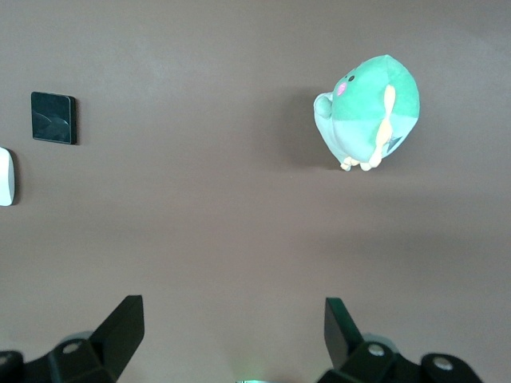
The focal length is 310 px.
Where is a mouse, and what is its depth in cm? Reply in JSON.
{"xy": [5, 176], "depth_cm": 56.9}
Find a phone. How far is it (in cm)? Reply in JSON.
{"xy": [53, 119], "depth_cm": 54.9}
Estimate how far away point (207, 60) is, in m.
0.52
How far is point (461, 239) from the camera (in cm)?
56.2
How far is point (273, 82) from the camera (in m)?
0.52
